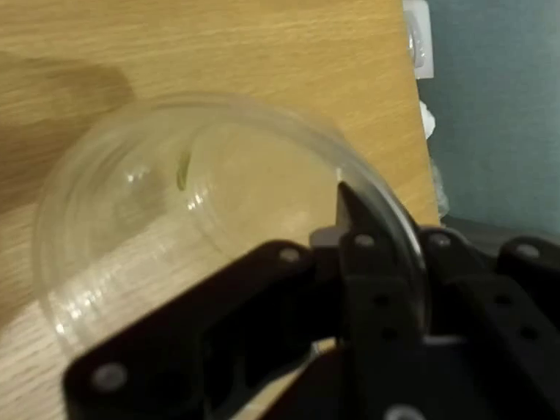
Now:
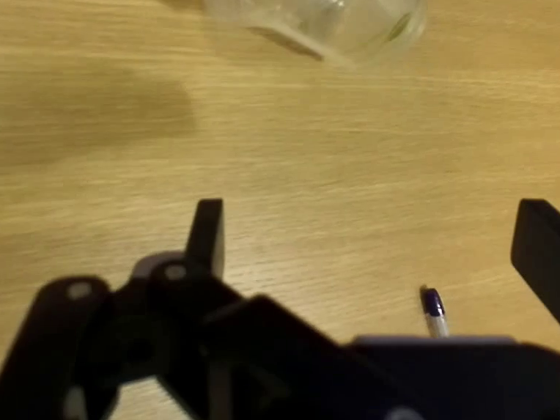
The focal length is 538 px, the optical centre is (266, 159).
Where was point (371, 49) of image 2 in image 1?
[167, 0]
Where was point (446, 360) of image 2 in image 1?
on the gripper
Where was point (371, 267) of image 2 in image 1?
hidden
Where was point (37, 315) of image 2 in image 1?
on the gripper
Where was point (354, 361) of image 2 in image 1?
on the gripper
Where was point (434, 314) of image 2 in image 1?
hidden
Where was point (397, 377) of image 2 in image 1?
on the gripper
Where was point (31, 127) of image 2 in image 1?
out of view
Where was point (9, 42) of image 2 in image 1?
out of view
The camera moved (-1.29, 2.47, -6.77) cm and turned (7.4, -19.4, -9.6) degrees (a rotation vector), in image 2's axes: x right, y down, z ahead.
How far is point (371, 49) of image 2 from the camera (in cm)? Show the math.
Match in image 1: (167, 0)
Lens distortion: small
Corrected for the turn = (167, 0) rotated by (-7.4, 19.4, 9.6) degrees = (372, 74)
Parallax in y = 74 - 49 = 25 px
Pixels from centre = 74 - 159 = -85 px
Depth = (focal length · move down - pixels from centre · move ahead) / parallax = (538 · 2.47 - (-85) · (-6.77)) / 25 = (1328.86 - 575.45) / 25 = 753.41 / 25 = 30.1 cm
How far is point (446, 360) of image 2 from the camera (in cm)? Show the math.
Match in image 1: it moves with the camera, so can't triangulate
Depth by eye ≈ 9.1 cm
